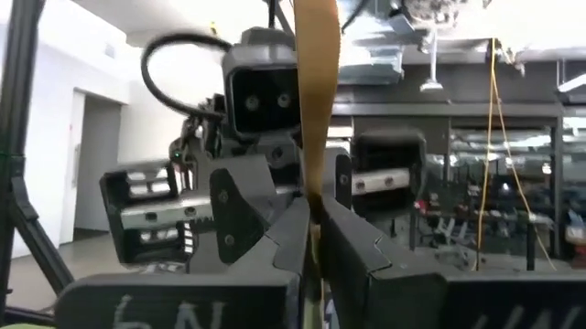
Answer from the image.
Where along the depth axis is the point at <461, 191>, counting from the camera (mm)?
About 3588 millimetres
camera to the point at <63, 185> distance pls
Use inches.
About 143.6 inches
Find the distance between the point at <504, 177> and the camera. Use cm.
About 371.6 centimetres
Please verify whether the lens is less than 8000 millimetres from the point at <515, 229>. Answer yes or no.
Yes
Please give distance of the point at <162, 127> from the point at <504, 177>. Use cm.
About 470.1 centimetres
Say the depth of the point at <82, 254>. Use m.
About 3.424 metres
